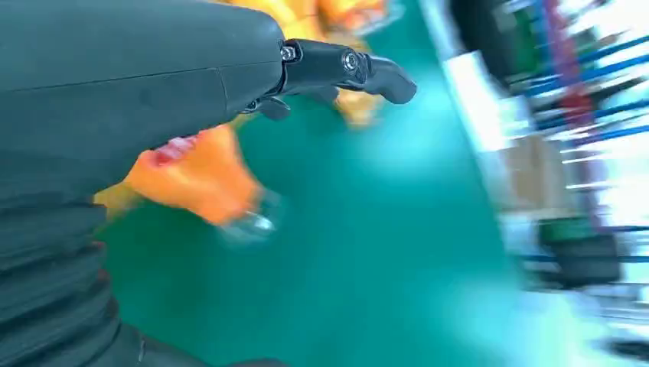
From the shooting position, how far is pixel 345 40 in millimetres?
424

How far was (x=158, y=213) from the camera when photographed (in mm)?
254

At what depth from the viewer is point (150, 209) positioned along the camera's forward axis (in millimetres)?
250

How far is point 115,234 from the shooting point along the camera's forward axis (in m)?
0.230

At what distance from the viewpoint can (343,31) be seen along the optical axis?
414mm

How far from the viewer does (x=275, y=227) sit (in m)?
0.330

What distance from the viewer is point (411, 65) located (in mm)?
601
